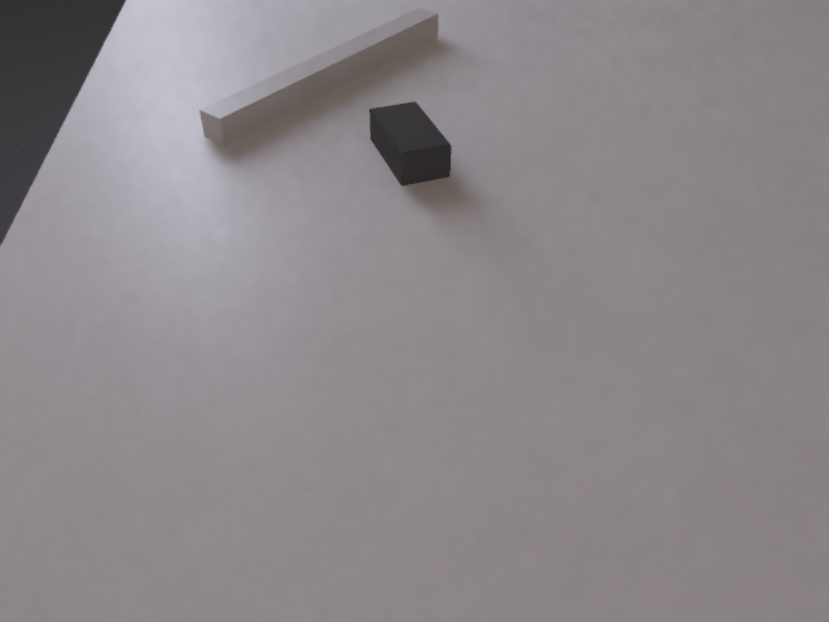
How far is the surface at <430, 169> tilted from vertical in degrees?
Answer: 0
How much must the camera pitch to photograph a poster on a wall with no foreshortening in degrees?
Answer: 41
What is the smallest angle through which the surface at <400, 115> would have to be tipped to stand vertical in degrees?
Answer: 90
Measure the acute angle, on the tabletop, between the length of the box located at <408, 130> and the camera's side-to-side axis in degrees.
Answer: 70
